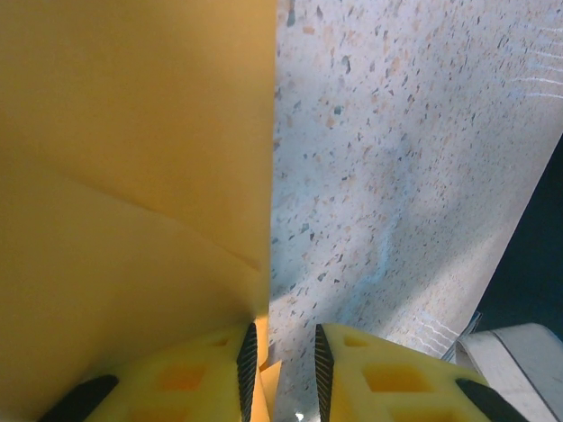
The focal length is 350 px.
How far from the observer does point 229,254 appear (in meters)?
0.077

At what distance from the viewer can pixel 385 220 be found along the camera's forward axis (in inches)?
5.35

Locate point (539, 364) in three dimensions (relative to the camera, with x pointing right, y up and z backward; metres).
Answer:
(0.062, -0.037, -0.084)

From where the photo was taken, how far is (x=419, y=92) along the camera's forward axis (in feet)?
0.373

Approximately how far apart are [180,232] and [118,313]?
0.018 m

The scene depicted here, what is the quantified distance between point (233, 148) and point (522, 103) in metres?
0.233

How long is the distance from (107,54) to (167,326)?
5.2cm

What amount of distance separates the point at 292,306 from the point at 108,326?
5.9 cm

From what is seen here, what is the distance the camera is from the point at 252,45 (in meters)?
0.061

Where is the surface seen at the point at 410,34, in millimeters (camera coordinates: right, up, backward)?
(36, 49, -96)

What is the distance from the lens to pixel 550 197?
1.718 feet

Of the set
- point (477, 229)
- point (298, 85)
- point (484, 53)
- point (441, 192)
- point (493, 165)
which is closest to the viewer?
point (298, 85)

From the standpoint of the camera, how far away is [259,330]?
0.099m

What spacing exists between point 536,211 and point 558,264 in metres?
0.087

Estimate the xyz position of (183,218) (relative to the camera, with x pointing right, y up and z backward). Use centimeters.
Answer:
(-1.8, -0.1, -6.4)

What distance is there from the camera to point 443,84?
0.125 m

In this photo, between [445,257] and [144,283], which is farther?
[445,257]

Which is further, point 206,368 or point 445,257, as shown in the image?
point 445,257

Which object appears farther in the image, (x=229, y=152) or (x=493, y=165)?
(x=493, y=165)

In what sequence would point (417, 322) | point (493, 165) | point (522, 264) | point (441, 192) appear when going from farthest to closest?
1. point (522, 264)
2. point (417, 322)
3. point (493, 165)
4. point (441, 192)

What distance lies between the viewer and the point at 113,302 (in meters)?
0.060

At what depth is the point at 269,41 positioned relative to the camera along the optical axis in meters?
0.063
